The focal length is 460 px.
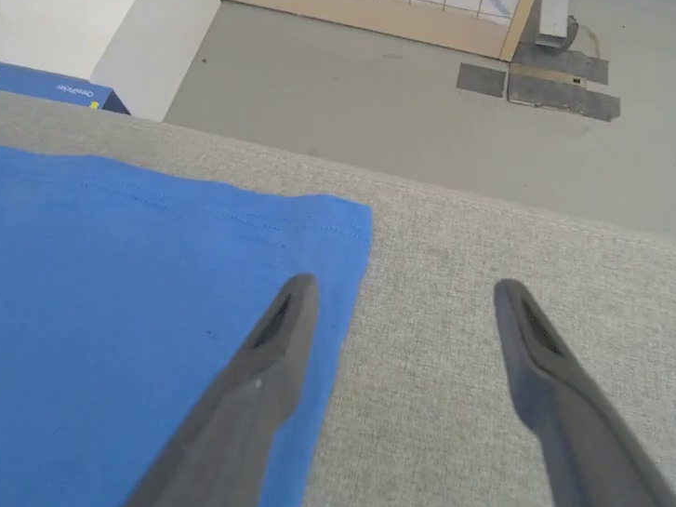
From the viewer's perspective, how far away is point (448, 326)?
206 mm

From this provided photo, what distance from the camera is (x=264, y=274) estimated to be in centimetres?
21.8

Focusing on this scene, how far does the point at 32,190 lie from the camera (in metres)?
0.24

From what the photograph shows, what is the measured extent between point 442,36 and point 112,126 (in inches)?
22.16

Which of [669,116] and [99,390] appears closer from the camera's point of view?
[99,390]

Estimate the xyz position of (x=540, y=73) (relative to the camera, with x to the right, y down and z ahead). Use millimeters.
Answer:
(312, -276, 670)

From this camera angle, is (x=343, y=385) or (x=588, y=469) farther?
(x=343, y=385)

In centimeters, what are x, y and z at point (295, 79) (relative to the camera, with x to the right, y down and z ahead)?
(-6.3, -26.6, 70.8)

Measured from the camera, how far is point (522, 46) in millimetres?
687

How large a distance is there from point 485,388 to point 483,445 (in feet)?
0.07

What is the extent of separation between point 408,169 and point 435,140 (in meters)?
0.07

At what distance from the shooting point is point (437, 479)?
0.591 ft

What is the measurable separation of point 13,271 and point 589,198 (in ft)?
2.04

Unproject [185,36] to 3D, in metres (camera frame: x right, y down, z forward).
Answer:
(-0.225, -0.324, 0.704)

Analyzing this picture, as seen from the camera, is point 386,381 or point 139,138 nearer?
point 386,381

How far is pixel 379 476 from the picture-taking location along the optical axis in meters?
0.18

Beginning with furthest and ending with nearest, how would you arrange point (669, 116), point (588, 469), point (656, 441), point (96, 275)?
point (669, 116)
point (96, 275)
point (656, 441)
point (588, 469)

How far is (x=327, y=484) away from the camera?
0.594ft

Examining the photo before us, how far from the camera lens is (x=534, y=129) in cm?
64.0

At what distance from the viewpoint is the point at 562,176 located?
0.61 meters

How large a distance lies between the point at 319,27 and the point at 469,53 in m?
0.24

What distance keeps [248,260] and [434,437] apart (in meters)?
0.12

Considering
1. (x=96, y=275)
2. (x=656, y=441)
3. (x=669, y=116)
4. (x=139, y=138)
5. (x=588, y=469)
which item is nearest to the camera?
(x=588, y=469)
